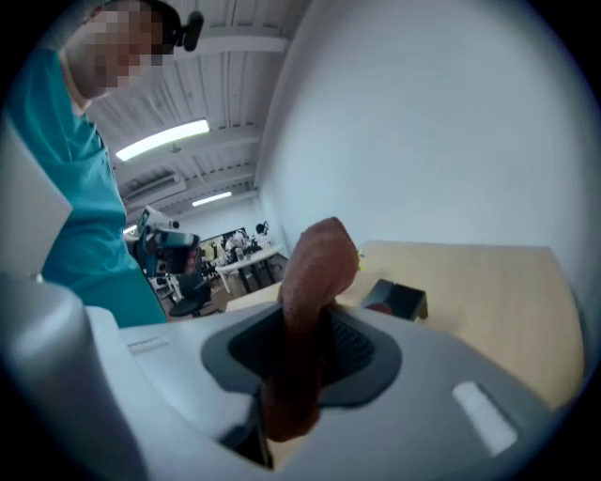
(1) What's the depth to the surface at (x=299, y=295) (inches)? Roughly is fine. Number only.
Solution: 4
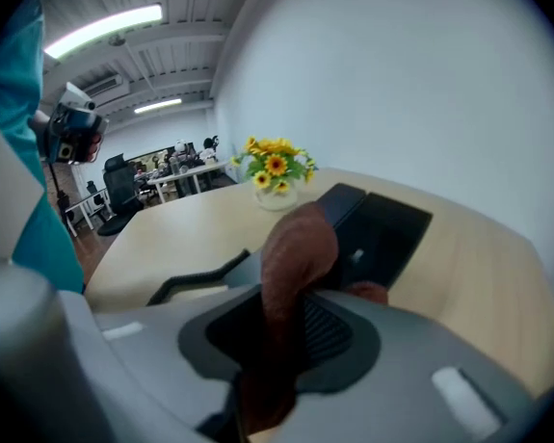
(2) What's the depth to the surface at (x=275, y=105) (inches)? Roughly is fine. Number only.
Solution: 43
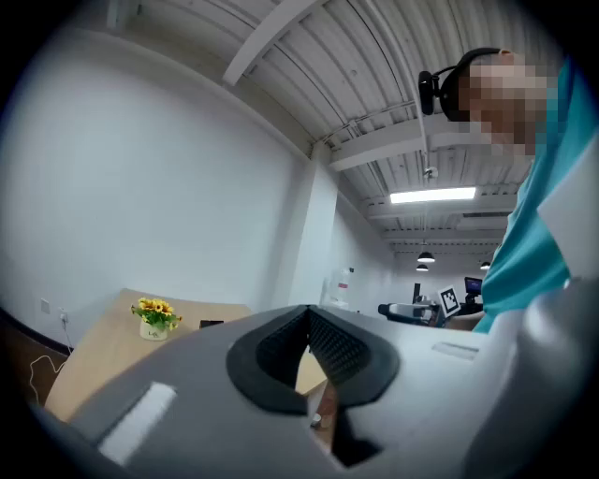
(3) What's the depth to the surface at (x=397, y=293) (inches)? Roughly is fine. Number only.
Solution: 153
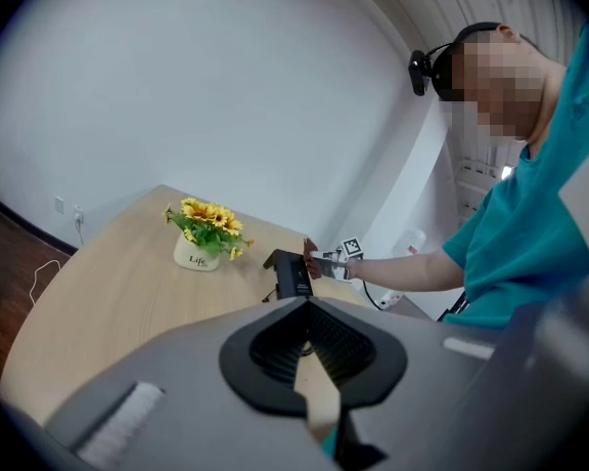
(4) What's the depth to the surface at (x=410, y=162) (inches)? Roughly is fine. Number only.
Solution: 36
